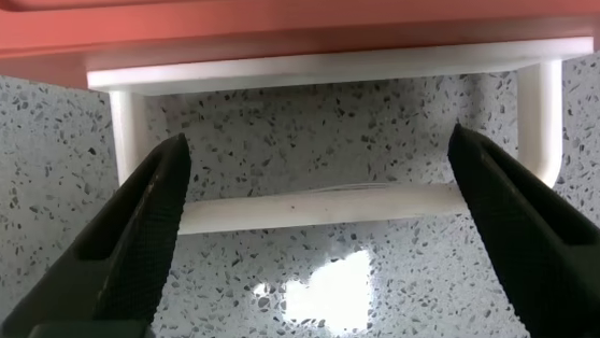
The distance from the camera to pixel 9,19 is 7.3cm.
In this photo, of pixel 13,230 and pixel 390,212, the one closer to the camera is pixel 390,212.
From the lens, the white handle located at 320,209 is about 11.6cm away.
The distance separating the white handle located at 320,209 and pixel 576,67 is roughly 14.0cm.
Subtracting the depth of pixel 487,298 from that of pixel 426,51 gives -6.8cm.
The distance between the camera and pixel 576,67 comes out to 15.9cm.
